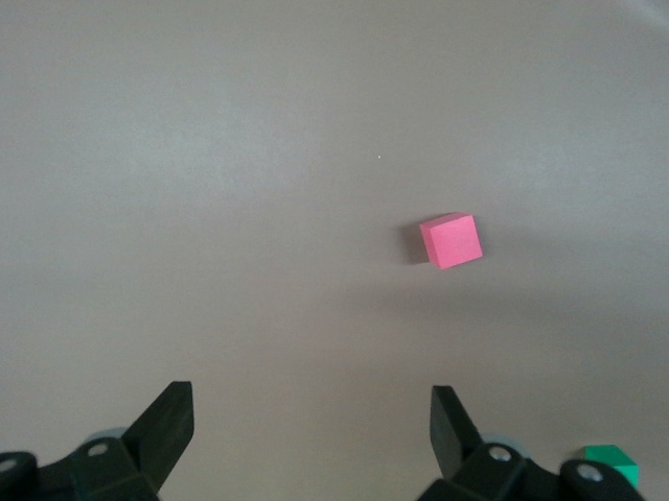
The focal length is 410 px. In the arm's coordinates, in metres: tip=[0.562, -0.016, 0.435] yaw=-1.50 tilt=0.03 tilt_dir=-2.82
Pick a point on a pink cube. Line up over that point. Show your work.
Pink cube: pixel (450, 235)
Where the gripper would land: (328, 262)
Error right in the picture ≈ 0.163 m
Error up in the picture ≈ 0.041 m
Picture right, in the arm's axes = (cos(yaw), sin(yaw)) = (cos(-1.50), sin(-1.50)) = (0.071, -0.997)
Picture up, in the arm's axes = (-sin(yaw), cos(yaw)) = (0.997, 0.071)
Move = error right × picture right + error up × picture up = 0.163 × (0.071, -0.997) + 0.041 × (0.997, 0.071) = (0.052, -0.160) m
Target = tip + move = (0.562, -0.016) + (0.052, -0.160) = (0.614, -0.176) m
Distance to move = √(0.052² + (-0.160)²) = 0.168 m
Lined up already (within 0.02 m)? 0.168 ≥ 0.02, so no
